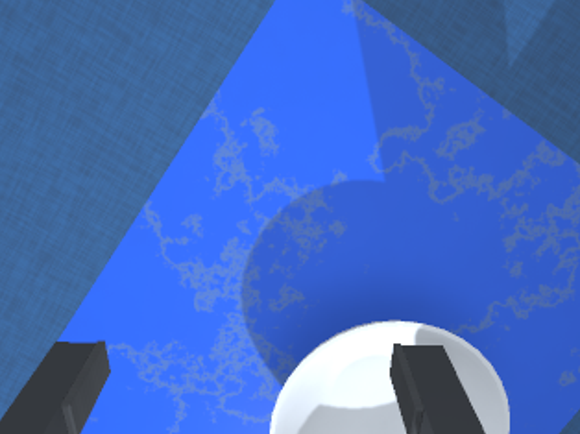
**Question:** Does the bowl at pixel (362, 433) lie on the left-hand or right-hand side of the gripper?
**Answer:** right

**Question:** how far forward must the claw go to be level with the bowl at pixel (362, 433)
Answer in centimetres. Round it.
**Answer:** approximately 12 cm

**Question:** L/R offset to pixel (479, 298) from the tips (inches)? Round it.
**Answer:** right by 6 in

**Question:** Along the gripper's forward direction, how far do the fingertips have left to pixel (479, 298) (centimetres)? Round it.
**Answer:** approximately 14 cm

